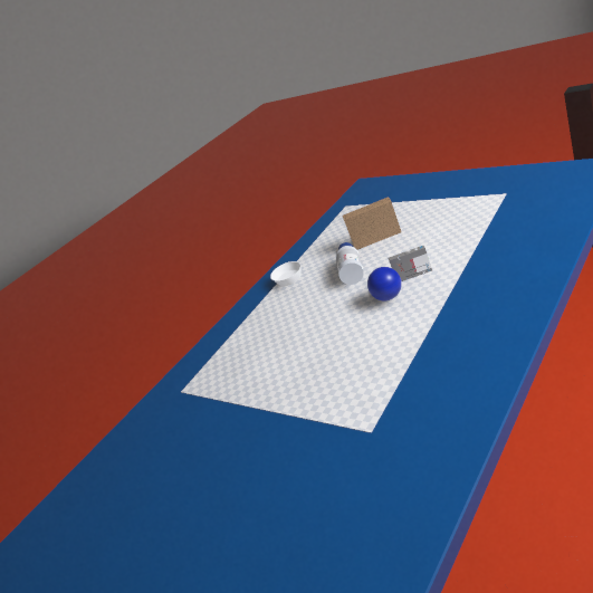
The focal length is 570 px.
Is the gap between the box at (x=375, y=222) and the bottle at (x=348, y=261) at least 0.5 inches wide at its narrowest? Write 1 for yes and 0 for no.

1

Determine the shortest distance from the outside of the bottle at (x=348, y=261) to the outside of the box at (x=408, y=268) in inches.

2.4

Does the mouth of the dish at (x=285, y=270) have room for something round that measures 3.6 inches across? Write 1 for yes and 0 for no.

0

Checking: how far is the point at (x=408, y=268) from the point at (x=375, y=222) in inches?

6.8

